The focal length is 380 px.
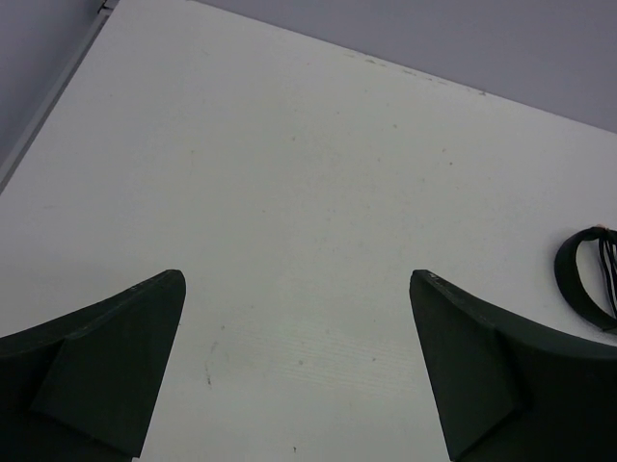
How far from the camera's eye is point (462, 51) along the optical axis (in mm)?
661

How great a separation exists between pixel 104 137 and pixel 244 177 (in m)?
0.182

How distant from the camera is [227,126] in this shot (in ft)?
1.734

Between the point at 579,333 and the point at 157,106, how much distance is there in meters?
0.663

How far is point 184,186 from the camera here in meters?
0.471

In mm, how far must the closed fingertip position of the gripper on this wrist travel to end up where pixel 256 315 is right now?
286

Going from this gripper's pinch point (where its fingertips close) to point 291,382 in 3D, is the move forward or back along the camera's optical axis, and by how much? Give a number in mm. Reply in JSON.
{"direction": "forward", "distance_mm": 248}

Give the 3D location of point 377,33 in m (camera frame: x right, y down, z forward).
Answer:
(0.115, -0.353, 0.650)

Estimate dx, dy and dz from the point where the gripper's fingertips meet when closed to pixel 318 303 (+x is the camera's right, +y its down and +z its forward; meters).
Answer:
(0.015, 0.063, 0.295)

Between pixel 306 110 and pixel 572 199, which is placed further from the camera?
pixel 572 199

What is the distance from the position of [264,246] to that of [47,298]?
0.231 meters

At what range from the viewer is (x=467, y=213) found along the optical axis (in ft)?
1.860

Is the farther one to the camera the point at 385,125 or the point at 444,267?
the point at 385,125

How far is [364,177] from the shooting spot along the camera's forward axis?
21.63 inches

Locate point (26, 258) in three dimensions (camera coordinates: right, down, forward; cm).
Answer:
(-29.6, 2.3, 38.7)

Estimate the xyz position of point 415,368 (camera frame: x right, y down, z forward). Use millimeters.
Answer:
(121, 154, 437)

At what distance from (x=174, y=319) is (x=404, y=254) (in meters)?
0.403

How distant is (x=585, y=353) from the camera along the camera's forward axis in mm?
61

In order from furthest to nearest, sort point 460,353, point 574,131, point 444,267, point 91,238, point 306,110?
point 574,131, point 306,110, point 444,267, point 91,238, point 460,353

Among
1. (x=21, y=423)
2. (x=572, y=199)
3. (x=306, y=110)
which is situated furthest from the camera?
(x=572, y=199)

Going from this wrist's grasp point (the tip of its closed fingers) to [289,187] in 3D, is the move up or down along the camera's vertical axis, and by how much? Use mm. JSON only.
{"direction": "up", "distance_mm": 82}

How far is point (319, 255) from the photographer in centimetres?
47.3

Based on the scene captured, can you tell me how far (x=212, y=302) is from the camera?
415 millimetres

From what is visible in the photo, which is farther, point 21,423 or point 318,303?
point 318,303

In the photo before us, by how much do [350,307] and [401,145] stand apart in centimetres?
28.8

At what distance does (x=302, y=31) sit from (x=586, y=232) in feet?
1.871

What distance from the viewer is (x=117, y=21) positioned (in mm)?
566
